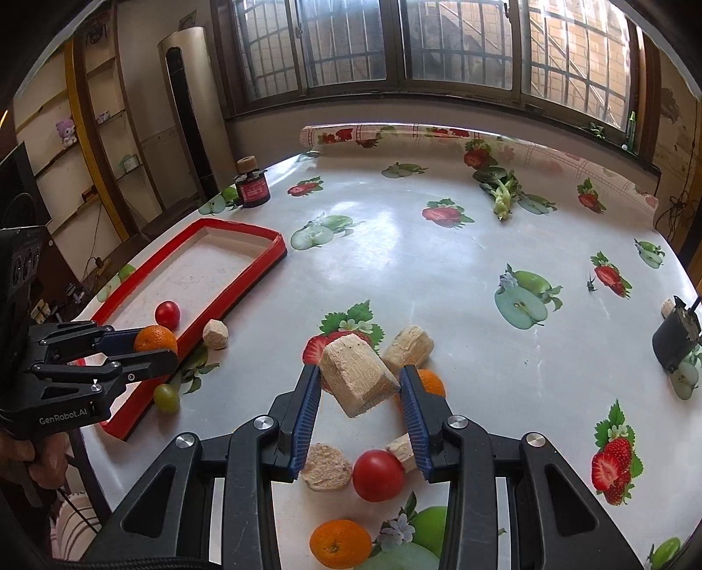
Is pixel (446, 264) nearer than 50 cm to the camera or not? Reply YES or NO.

YES.

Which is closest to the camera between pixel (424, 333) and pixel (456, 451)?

Pixel (456, 451).

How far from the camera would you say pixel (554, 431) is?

Roughly 14.7 cm.

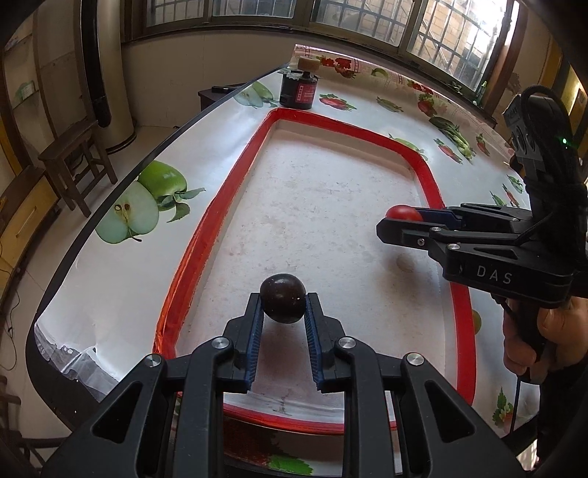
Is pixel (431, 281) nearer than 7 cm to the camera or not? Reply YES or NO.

NO.

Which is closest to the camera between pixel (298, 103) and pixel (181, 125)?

Pixel (298, 103).

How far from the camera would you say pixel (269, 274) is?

Roughly 15.2 cm.

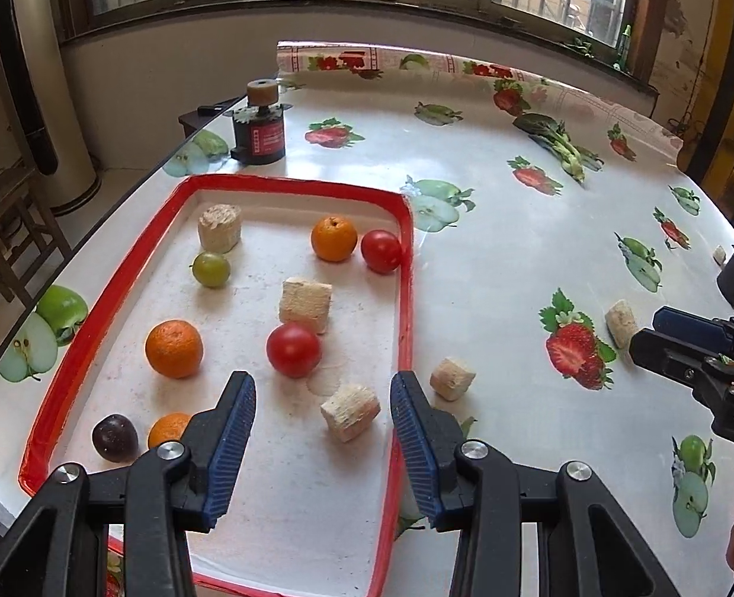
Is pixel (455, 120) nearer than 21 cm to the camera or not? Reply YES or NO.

NO.

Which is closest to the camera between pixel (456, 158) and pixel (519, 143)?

Pixel (456, 158).

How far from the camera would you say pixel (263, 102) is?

Roughly 32.4 cm.

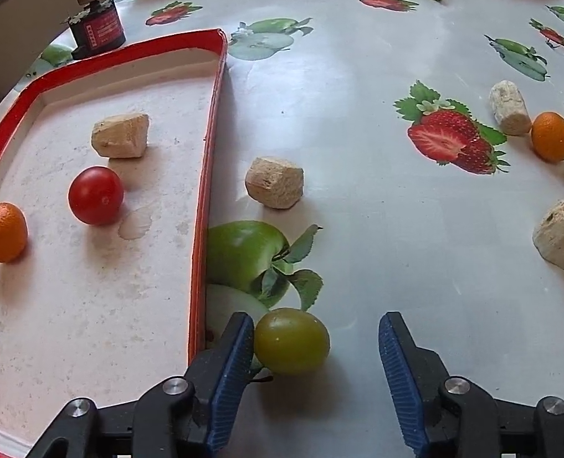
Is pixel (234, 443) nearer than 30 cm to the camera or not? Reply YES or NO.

YES.

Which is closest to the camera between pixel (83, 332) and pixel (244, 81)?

Pixel (83, 332).

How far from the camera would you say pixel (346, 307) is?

Roughly 13.9 cm.

